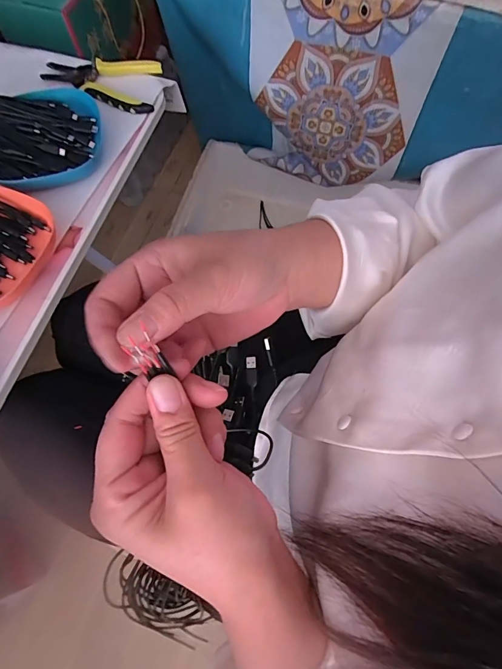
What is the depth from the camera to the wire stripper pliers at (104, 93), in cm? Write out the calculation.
Opposite edges: (47, 66), (162, 71)
Real size parallel to the image plane ≈ 15.1 cm
Size in pixels = √((162 − 47)² + (71 − 66)²) = 115 px
Focal length ≈ 390 px
Distance = focal length × real size / size in pixels = 390 × 15.1 / 115 = 51.2 cm
